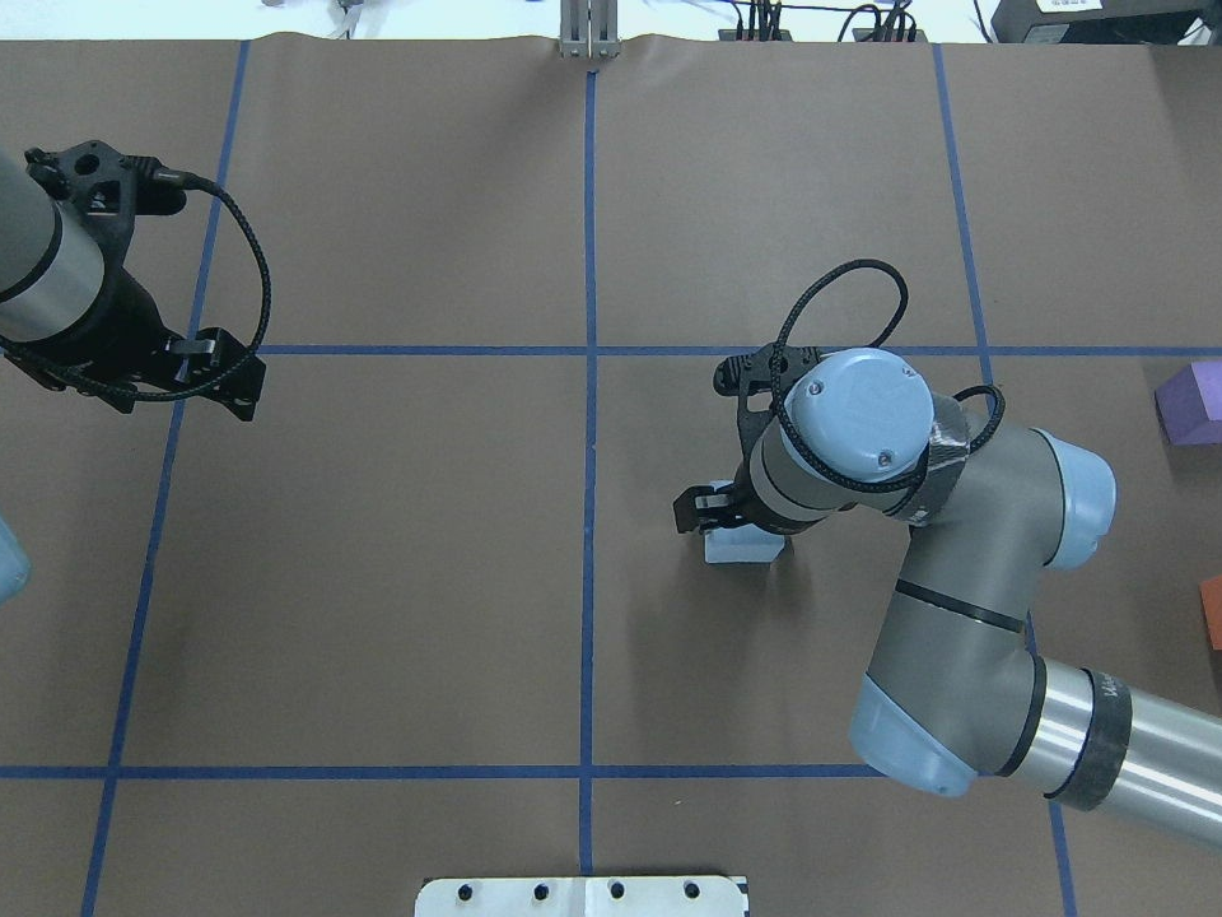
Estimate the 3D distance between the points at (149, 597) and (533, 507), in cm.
35.4
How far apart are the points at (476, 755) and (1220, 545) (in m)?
0.707
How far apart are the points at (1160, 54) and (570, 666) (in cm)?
97.5
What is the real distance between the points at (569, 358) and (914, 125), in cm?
48.9
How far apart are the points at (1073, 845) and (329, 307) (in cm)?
84.4
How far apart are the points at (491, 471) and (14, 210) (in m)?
0.482
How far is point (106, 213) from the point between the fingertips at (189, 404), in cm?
17.7
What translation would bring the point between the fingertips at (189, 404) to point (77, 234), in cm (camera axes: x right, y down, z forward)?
2.9, -7.8, -18.6
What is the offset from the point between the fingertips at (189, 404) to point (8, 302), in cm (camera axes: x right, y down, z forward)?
1.0, -3.8, -21.2
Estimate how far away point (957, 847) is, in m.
0.738
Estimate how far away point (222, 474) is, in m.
0.849
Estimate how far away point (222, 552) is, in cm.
82.2
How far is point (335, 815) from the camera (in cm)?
74.0
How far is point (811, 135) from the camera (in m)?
0.993
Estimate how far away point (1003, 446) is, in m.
0.512
